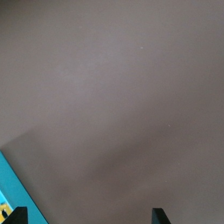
**Question:** For this image, determine the depth of the teal bin located at (34,221). Give it in millimeters.
**Answer:** 487 mm.

**Question:** If you want to line up with the teal bin located at (34,221), is it a left or a right move?
**Answer:** Left.

**Question:** For the teal bin located at (34,221), give the up-or-down offset from the gripper's boresight in the wrist image. Give it in millimeters.
**Answer:** 175 mm down.

